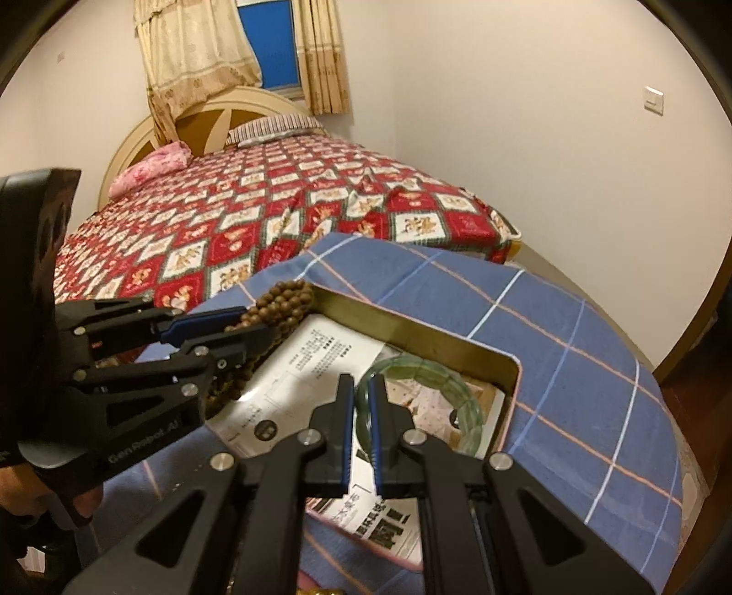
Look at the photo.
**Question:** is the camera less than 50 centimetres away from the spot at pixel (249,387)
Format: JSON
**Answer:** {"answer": true}

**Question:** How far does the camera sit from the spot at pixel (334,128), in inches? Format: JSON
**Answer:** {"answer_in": 74.8}

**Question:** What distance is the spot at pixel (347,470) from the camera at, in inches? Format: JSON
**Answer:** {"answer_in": 2.7}

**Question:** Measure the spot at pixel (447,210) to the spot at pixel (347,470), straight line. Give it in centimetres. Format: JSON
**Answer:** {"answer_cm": 47.7}

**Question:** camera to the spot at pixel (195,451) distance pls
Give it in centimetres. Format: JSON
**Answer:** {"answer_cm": 17.6}

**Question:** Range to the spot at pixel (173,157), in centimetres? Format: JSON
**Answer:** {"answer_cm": 126.7}

